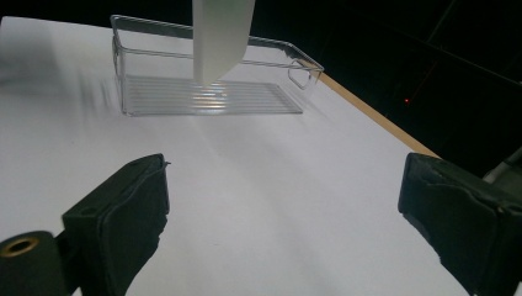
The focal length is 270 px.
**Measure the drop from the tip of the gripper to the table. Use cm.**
about 11.0cm

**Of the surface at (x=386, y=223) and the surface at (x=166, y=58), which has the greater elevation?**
the surface at (x=166, y=58)

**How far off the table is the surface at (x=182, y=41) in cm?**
about 5.0cm

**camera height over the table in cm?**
about 17.7cm

